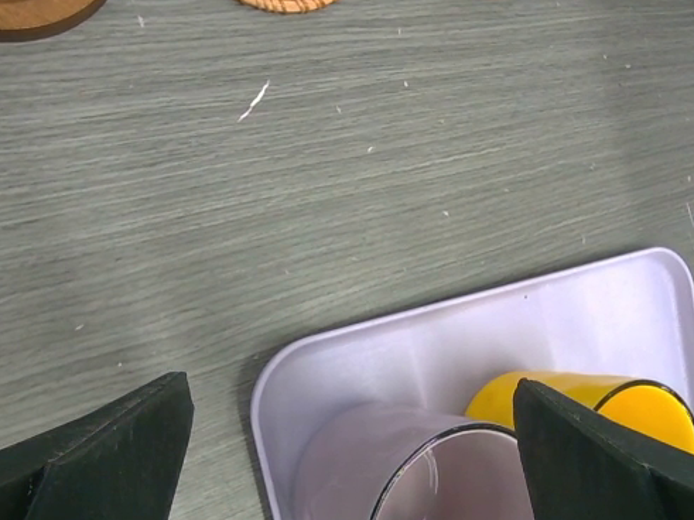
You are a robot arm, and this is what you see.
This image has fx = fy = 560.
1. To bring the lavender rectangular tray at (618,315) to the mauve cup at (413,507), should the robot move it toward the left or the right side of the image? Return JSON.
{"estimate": "left"}
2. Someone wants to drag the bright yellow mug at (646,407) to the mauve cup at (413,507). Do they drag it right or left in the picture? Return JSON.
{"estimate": "left"}
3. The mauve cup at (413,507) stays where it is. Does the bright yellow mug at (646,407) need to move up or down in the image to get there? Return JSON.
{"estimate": "down"}
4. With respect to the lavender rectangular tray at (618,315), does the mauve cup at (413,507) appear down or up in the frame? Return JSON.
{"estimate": "down"}
